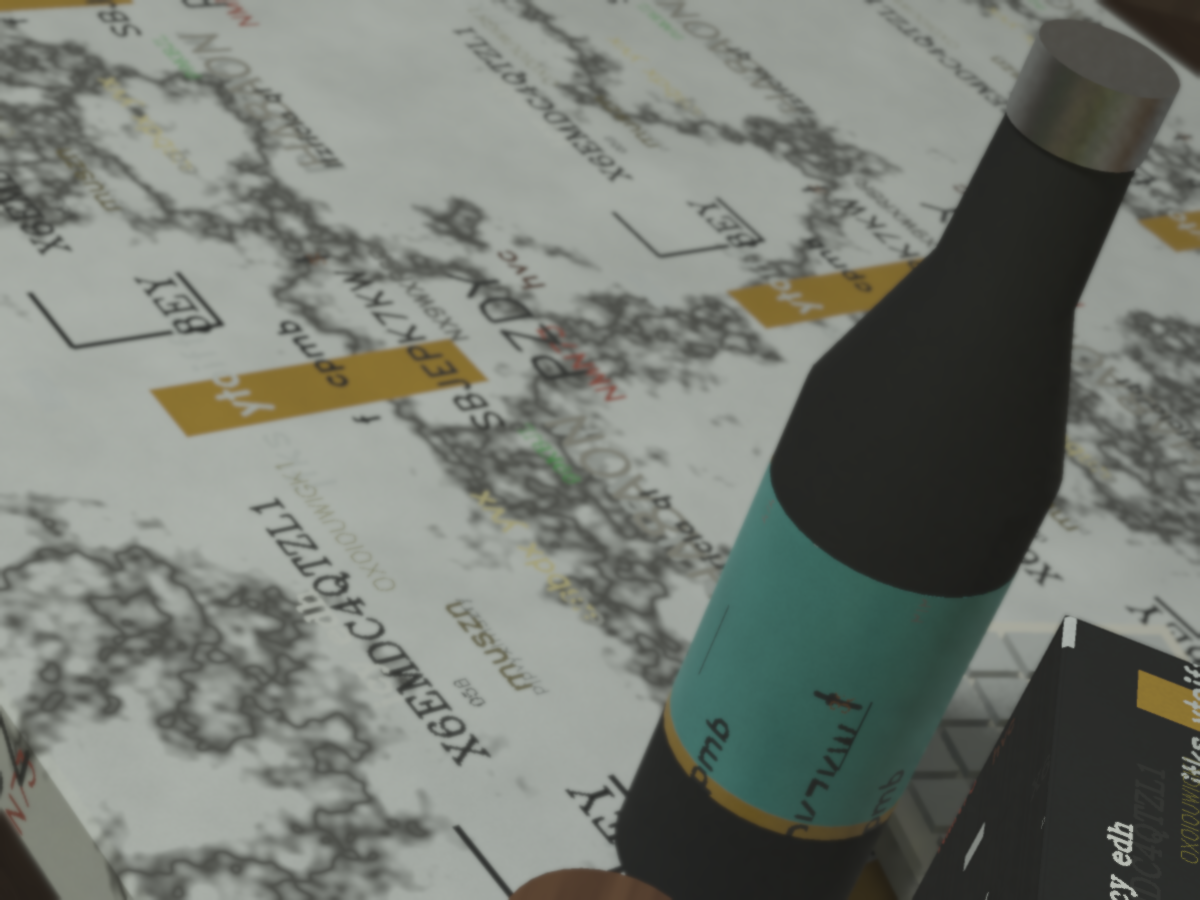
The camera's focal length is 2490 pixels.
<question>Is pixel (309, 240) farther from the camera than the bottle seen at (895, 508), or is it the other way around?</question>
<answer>Pixel (309, 240).</answer>
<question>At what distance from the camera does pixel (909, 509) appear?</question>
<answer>0.519 m.</answer>
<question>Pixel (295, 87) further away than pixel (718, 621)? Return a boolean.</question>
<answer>True</answer>
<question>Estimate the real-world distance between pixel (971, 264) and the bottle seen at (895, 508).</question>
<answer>0.054 m.</answer>
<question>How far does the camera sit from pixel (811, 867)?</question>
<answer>0.580 m.</answer>
